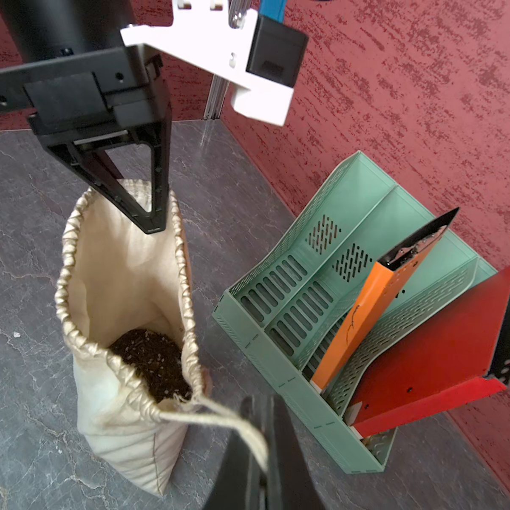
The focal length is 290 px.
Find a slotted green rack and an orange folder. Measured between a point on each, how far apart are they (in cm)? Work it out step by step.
Slotted green rack: pixel (291, 305), depth ≈ 59.4 cm
Orange folder: pixel (393, 270), depth ≈ 28.4 cm
Difference across the image ≈ 11.1 cm
Depth difference = 59.4 − 28.4 = 31.0 cm
Straight-line distance = √(difference across the image² + depth difference²) = √(11.1² + 31.0²) = 32.9 cm
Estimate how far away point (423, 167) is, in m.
0.521
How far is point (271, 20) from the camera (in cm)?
14.4
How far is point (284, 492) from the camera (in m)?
0.060
